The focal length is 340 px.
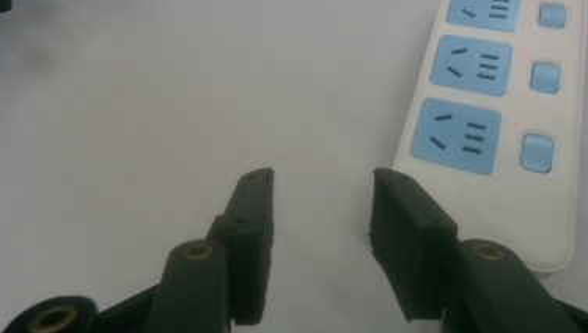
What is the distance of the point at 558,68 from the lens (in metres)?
0.159

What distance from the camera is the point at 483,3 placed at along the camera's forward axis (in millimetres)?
183

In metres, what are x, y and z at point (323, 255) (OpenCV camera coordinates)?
(0.014, 0.042, 0.162)

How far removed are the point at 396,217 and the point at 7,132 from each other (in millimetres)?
258

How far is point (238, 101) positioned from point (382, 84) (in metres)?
0.088

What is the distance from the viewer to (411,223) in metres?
0.076

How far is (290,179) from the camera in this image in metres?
0.182

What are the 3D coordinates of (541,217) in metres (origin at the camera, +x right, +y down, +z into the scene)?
(0.094, 0.020, 0.129)

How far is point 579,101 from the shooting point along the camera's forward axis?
15.0 cm

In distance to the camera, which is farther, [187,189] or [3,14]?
[3,14]

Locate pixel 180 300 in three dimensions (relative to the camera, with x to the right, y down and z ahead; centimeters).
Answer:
(-1.9, 2.3, 5.7)

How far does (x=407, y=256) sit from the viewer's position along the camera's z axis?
0.253 feet

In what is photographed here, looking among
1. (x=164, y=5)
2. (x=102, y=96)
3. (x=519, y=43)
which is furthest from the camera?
(x=164, y=5)

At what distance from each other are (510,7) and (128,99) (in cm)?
23.0

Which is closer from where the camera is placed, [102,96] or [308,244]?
[308,244]

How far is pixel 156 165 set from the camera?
0.197m

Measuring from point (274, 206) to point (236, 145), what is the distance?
4.5 cm

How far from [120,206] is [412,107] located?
0.530 ft

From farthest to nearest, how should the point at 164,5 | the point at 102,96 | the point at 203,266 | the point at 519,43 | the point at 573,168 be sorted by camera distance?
the point at 164,5 > the point at 102,96 > the point at 519,43 > the point at 573,168 > the point at 203,266

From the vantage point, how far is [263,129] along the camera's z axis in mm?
199

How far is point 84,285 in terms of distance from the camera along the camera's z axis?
6.67 inches

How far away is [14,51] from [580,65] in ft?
1.192

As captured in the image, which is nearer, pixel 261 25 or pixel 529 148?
pixel 529 148
